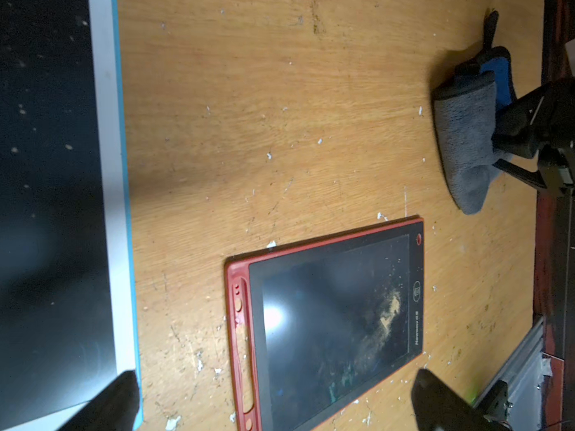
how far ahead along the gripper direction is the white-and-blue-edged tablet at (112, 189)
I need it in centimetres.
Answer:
about 6.6 centimetres
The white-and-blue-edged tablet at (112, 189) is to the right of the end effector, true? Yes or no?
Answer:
no
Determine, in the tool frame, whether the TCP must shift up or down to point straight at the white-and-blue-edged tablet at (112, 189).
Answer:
up
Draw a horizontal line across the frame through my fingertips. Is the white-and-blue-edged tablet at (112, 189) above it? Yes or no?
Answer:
yes
